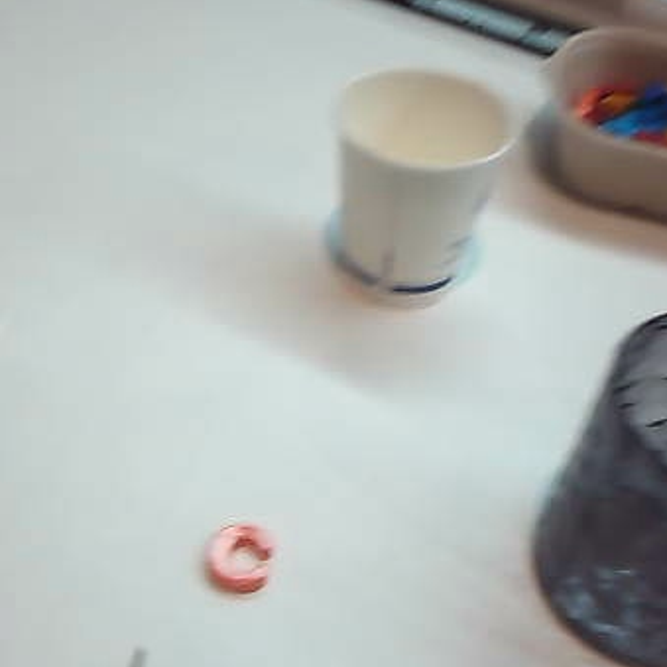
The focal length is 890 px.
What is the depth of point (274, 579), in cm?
30.5
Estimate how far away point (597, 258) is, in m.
0.43
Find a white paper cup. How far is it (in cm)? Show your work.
Position in the image: (424, 134)
Opposite edges: (414, 304), (428, 71)
Apparent span = √((428 − 414)² + (304 − 71)²) = 233 px
True span ≈ 9.9 cm
Distance = focal length × true span / apparent span = 890 × 9.9 / 233 = 37.8 cm
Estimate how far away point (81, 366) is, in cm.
36.1
